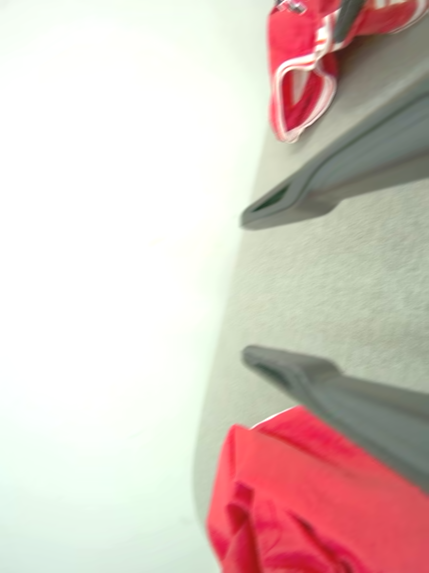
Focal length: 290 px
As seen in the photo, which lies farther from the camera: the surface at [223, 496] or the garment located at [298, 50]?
The garment located at [298, 50]
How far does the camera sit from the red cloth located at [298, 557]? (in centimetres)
About 14.4cm
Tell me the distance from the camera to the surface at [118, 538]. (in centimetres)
About 57.9cm
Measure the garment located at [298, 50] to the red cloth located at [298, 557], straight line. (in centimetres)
About 40.6cm
